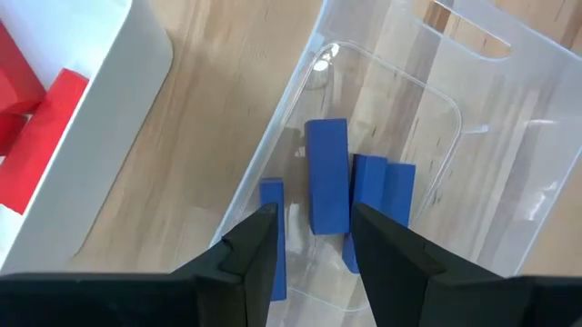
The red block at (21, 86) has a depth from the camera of 16.8cm.
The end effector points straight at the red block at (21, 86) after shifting 16.7cm to the left and 4.1cm up.
